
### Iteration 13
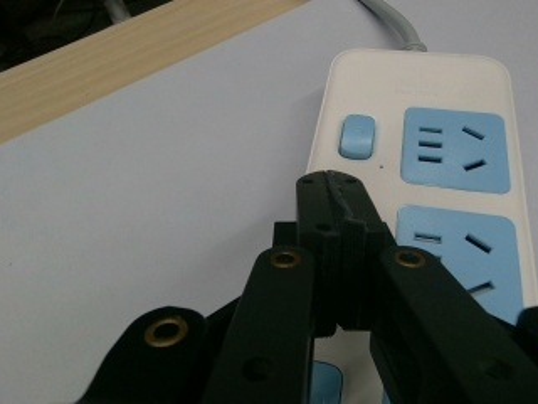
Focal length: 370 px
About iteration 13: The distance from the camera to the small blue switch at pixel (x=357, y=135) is 12.7cm.

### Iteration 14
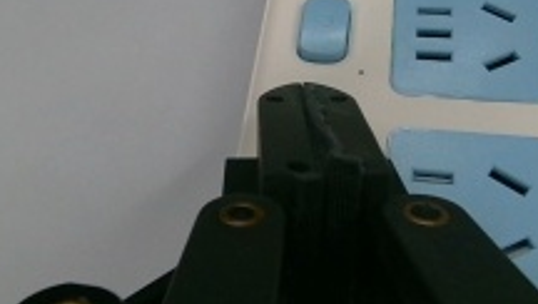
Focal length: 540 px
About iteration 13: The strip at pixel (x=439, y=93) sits 13.4cm from the camera.
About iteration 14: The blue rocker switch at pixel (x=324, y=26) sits 12.7cm from the camera.

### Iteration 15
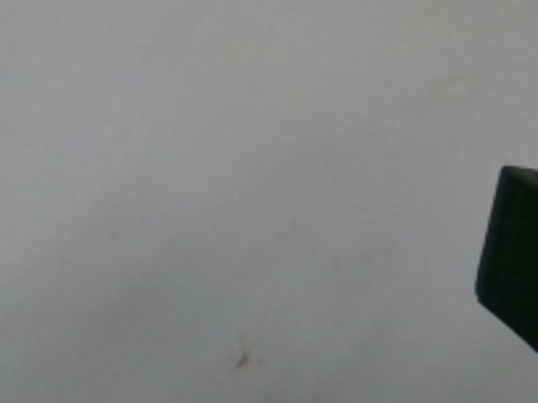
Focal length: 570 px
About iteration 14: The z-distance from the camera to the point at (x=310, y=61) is 12.6cm.
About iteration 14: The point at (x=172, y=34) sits 17.2cm from the camera.
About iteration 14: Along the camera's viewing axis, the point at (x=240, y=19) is 17.1cm out.
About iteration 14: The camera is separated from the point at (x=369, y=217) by 7.9cm.
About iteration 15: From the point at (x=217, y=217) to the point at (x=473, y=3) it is 12.7cm.
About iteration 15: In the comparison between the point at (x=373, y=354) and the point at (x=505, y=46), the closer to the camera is the point at (x=373, y=354).
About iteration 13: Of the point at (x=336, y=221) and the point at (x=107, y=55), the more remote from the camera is the point at (x=107, y=55).
